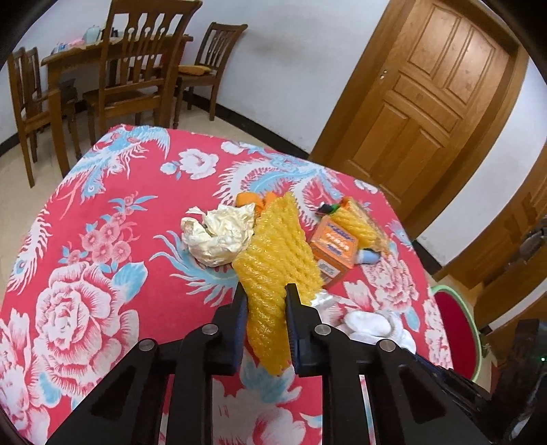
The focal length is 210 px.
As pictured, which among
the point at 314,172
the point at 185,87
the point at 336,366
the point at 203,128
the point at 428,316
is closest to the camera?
the point at 336,366

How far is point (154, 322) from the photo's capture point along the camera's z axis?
13.3cm

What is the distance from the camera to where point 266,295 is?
0.10 meters

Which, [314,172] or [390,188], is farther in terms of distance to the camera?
[390,188]

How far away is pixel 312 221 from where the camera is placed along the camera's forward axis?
10.67 inches

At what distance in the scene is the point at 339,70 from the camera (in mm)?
989

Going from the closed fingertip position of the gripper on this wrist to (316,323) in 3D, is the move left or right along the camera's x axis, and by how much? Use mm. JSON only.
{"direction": "right", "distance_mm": 21}

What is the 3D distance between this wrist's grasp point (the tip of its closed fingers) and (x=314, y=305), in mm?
46

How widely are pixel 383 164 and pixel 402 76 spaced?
0.70 meters

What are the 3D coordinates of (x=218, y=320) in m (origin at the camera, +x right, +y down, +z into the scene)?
(-0.021, 0.037, 0.082)

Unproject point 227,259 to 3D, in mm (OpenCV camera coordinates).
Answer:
(-34, 21, 167)

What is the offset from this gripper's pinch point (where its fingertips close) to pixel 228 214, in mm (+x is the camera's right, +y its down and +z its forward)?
(-34, -52, 45)

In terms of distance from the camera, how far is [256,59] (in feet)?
3.96

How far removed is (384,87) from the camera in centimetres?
103.6

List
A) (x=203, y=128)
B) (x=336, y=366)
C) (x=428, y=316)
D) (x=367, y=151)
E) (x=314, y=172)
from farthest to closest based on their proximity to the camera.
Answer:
(x=203, y=128) → (x=367, y=151) → (x=314, y=172) → (x=428, y=316) → (x=336, y=366)

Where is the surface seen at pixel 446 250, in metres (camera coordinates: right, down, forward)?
(1.287, 0.118, 1.124)

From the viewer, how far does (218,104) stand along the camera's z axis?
1610mm

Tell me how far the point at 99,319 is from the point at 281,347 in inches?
5.47

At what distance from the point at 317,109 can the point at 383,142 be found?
52.9cm

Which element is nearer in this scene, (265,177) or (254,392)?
(254,392)

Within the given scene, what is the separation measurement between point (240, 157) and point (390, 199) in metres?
1.50

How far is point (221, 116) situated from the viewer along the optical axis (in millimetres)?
1668

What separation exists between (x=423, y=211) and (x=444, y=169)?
36.5cm

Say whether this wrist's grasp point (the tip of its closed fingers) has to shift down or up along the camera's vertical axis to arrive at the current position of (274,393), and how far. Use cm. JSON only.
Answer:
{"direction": "down", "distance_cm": 8.6}

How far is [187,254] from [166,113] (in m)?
1.30

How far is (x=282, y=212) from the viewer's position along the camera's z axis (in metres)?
0.12

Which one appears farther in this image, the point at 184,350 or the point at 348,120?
the point at 348,120
